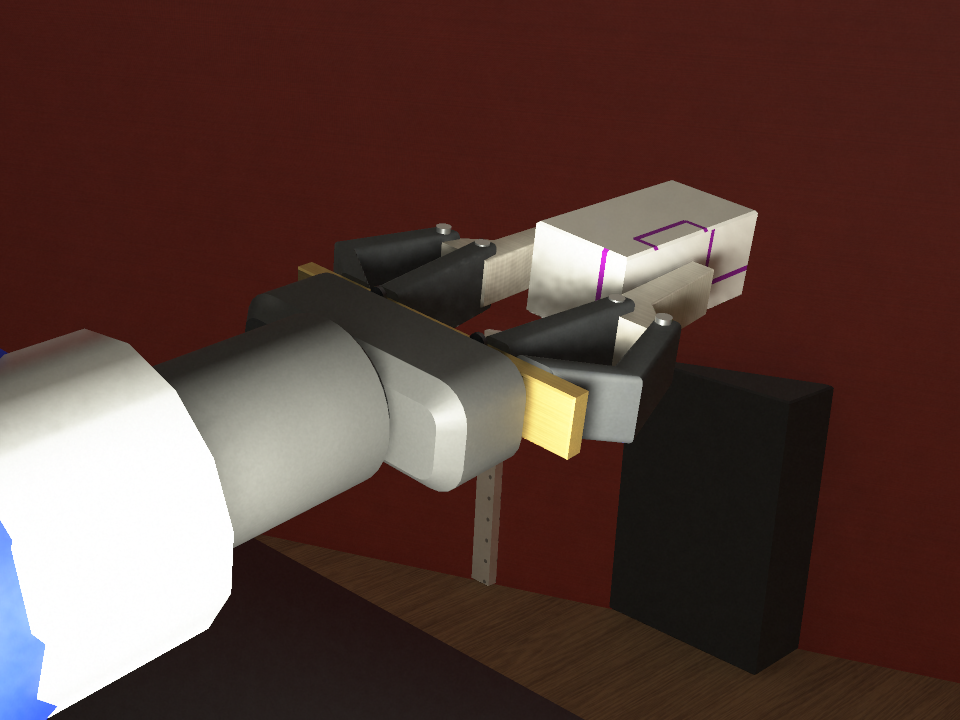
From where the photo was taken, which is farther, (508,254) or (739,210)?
(739,210)

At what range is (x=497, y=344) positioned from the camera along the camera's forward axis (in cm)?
31.2

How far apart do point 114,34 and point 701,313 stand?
278.0 cm

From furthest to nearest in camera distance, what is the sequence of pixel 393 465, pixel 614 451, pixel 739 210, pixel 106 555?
pixel 614 451 → pixel 739 210 → pixel 393 465 → pixel 106 555

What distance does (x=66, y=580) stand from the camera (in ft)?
0.71

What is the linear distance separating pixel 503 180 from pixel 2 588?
250.3 cm

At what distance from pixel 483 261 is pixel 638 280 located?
4.4 cm

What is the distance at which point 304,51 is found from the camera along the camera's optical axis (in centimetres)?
275.2

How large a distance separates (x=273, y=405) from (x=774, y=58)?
2.31m

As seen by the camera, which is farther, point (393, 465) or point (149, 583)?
point (393, 465)

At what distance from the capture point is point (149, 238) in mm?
3012

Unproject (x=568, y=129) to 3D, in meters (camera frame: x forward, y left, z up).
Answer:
(2.594, -0.180, 0.469)

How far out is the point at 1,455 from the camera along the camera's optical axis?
0.702 feet

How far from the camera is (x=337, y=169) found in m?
2.80

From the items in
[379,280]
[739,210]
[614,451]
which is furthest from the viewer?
[614,451]

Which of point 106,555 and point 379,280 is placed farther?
point 379,280

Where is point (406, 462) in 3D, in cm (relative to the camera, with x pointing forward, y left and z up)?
(29.1, 1.7, -2.3)

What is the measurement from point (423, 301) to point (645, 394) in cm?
6.8

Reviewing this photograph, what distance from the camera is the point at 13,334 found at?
10.588 ft

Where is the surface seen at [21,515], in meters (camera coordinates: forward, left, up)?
(0.212, 0.076, -0.026)

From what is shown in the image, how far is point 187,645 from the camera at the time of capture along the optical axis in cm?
74.7

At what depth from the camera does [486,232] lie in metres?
2.71

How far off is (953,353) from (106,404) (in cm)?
241.9
